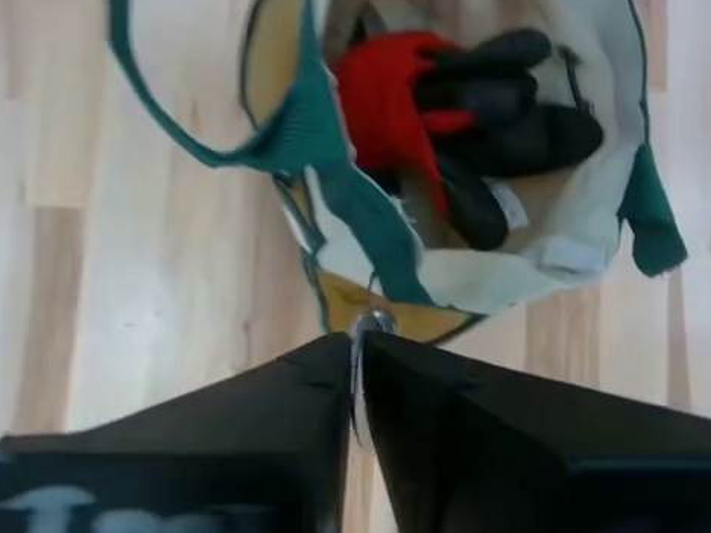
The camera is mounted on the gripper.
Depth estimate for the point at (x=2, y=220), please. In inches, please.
approx. 10.4 inches
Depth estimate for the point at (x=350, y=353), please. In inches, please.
approx. 3.6 inches
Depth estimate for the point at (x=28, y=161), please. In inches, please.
approx. 10.6 inches
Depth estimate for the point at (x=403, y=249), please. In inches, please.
approx. 6.1 inches
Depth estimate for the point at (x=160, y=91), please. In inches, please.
approx. 11.3 inches
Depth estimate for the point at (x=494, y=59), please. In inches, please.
approx. 7.3 inches
